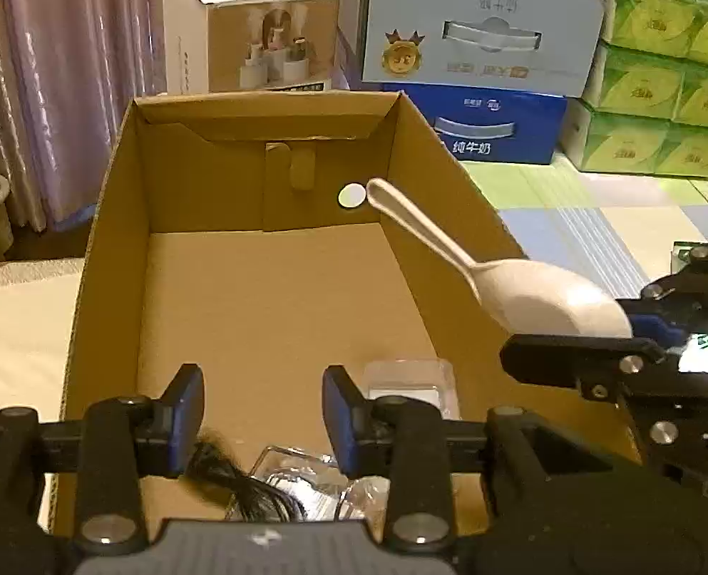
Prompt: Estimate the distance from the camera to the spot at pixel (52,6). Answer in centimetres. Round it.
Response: About 114 cm.

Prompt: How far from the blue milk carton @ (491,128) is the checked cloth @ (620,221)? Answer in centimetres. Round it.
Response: The distance is about 18 cm.

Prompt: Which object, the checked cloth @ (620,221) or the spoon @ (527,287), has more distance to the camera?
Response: The checked cloth is deeper.

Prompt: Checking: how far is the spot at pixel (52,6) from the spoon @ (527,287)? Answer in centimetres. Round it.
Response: Looks like 152 cm.

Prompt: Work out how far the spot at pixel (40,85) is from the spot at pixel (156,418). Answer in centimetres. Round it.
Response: About 156 cm, straight-line.

